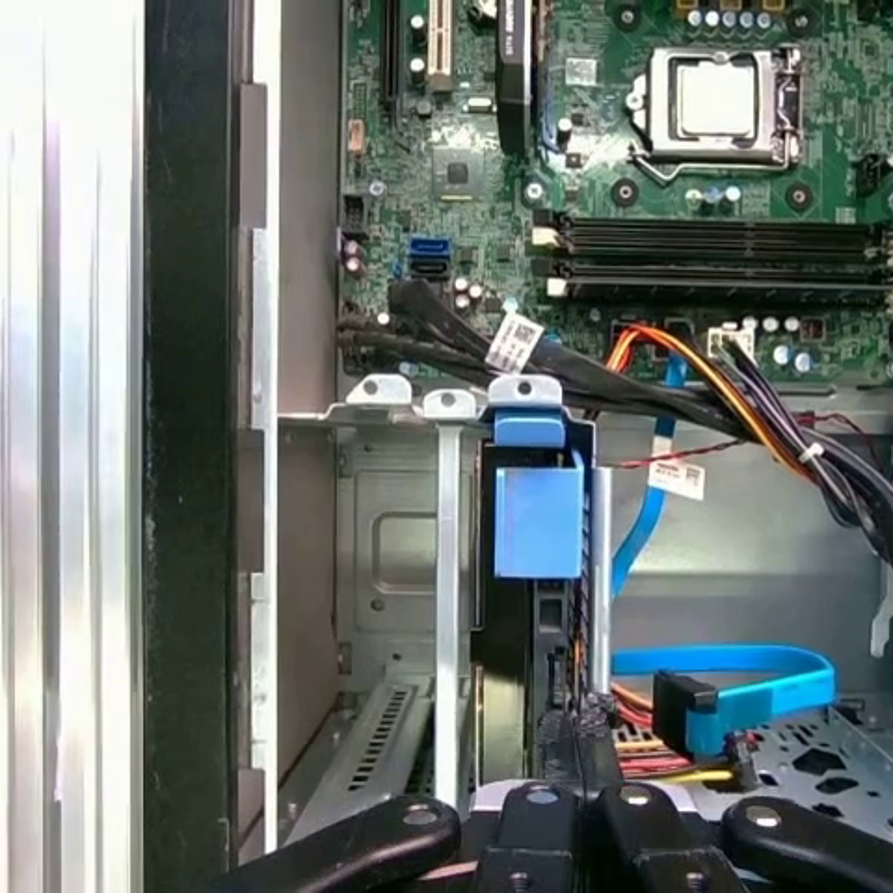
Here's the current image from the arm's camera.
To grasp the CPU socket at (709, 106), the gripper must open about 4.9 centimeters.
